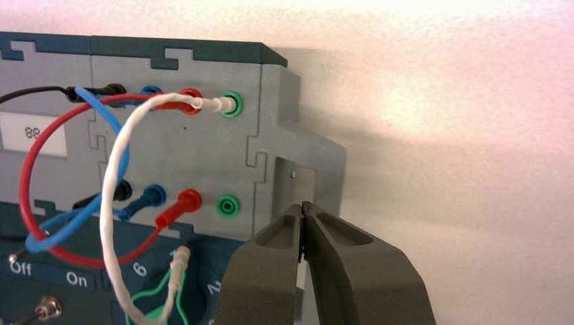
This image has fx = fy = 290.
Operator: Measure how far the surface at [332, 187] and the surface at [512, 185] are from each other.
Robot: 6.3 in
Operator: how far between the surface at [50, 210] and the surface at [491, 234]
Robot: 12.7 in
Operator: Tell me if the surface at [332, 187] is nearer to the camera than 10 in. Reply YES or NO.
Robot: YES
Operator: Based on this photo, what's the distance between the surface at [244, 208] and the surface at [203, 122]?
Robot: 2.1 in
